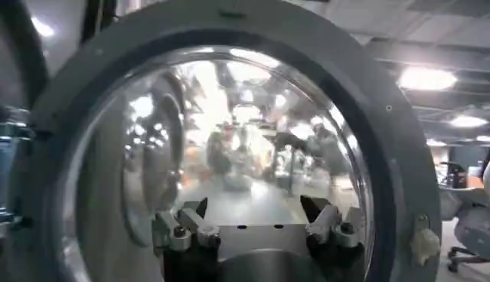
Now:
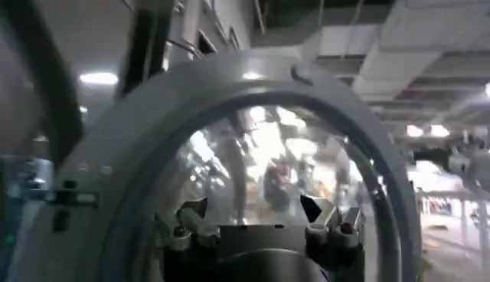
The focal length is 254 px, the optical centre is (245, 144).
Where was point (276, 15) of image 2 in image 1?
out of view
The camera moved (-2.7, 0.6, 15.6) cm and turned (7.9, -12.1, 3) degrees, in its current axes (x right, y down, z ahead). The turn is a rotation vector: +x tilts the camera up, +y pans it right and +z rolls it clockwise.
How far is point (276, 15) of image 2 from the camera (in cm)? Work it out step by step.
Match in image 1: out of view, so can't triangulate
Estimated depth ≈ 561.2 cm
